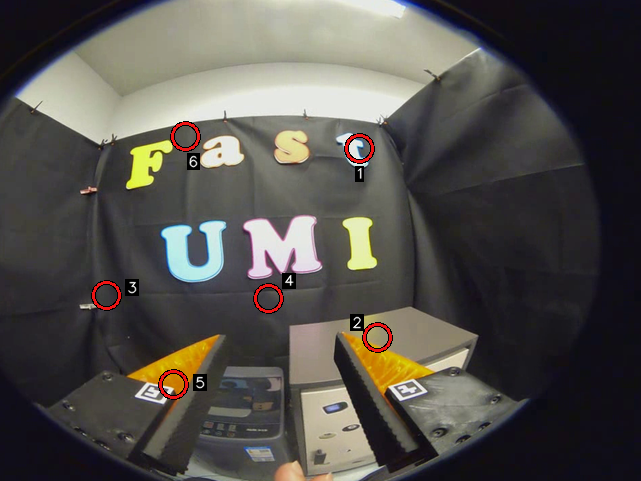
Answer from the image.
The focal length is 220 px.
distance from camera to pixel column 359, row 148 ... 1151 millimetres.
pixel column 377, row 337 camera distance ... 458 millimetres.
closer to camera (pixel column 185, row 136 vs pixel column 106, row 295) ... Pixel column 106, row 295.
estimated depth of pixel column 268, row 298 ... 902 millimetres.
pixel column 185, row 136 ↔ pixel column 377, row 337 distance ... 1353 millimetres.
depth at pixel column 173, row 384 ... 63 millimetres.
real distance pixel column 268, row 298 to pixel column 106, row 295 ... 878 millimetres.
